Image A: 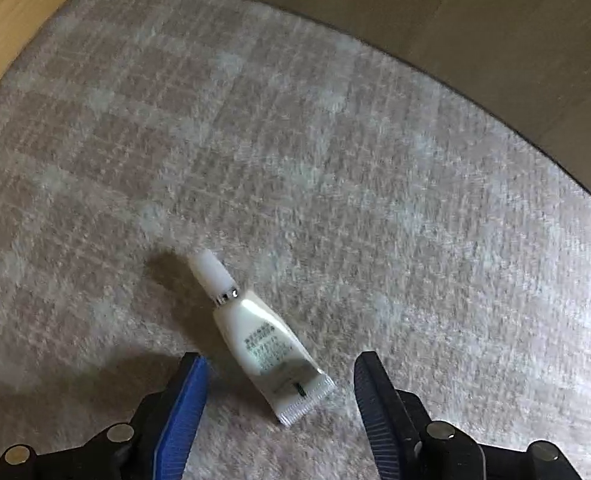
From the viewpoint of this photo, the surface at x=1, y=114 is twelve centimetres away.
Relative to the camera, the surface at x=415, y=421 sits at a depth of eight centimetres.
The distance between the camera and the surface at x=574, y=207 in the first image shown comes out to seventeen centimetres.
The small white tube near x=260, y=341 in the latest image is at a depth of eleven centimetres.
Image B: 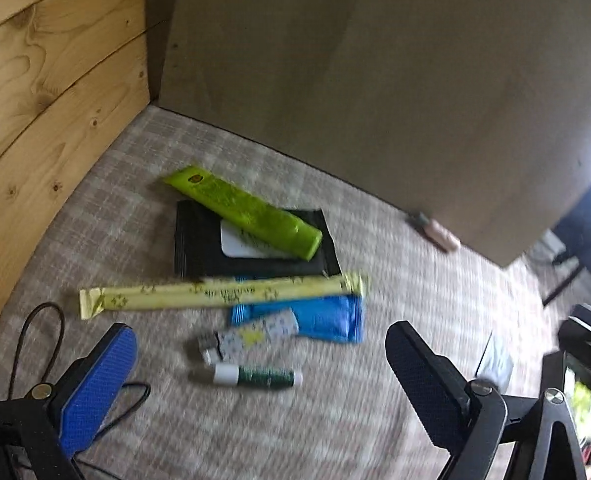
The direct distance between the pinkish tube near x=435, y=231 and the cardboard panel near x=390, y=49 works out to twenty-three centimetres.
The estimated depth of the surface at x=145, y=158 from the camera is twenty-eight centimetres.
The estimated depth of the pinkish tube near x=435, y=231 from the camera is thirty-six centimetres.
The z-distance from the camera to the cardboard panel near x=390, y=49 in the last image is twenty-three centimetres.
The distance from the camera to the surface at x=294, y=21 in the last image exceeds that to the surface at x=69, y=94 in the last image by four centimetres.
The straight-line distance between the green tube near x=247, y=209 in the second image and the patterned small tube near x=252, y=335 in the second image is eleven centimetres.
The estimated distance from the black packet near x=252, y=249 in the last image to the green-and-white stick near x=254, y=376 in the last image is eleven centimetres.
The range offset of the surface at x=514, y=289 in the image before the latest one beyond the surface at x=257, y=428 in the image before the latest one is three centimetres.
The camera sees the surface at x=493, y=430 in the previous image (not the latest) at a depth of thirteen centimetres.
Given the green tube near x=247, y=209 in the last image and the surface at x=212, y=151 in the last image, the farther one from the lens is the surface at x=212, y=151 in the last image.
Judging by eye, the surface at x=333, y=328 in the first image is thirteen centimetres from the camera.
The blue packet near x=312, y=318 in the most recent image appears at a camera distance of twenty-six centimetres.
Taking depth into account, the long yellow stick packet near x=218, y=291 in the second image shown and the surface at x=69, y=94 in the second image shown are twenty-two centimetres apart.
